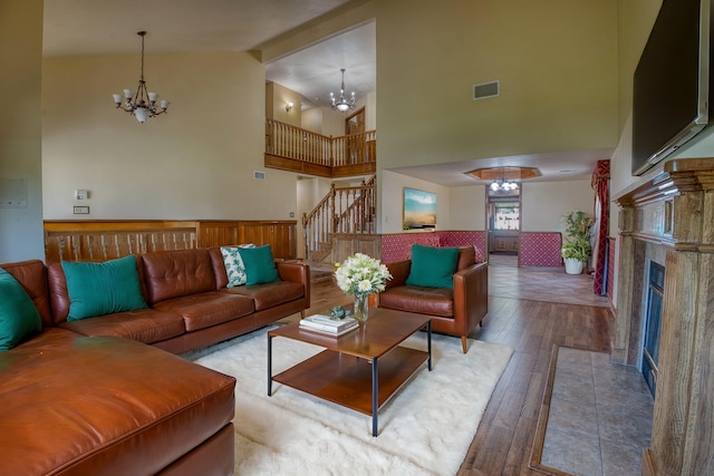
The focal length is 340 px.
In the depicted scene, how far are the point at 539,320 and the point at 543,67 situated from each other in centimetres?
352

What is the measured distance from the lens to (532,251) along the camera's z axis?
28.5 ft

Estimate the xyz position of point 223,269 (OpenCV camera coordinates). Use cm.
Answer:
(-142, 33, 368)

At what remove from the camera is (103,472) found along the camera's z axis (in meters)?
1.04

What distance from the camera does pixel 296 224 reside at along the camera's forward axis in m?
9.00

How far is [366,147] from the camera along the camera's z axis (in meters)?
9.12

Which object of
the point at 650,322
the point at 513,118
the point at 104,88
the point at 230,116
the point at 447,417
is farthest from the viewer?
the point at 230,116

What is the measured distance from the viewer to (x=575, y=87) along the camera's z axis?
4695mm

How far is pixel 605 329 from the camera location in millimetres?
3713

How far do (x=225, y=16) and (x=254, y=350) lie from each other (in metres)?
5.57

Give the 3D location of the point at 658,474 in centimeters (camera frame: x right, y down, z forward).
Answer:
(125, 98, 143)

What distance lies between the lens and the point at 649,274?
8.64ft

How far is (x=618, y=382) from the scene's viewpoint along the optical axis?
2494mm

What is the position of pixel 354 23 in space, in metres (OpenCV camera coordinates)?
(-0.05, -4.15, 6.67)

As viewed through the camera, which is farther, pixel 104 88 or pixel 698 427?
pixel 104 88

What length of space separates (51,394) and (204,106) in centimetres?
679

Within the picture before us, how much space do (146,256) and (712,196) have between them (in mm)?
3771

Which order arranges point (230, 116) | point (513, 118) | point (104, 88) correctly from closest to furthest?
point (513, 118) < point (104, 88) < point (230, 116)

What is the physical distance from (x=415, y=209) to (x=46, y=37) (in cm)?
697

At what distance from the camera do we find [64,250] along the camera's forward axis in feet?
14.8

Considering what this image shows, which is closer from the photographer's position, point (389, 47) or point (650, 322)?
point (650, 322)

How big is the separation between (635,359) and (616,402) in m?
0.75

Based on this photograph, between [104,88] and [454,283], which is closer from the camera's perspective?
[454,283]
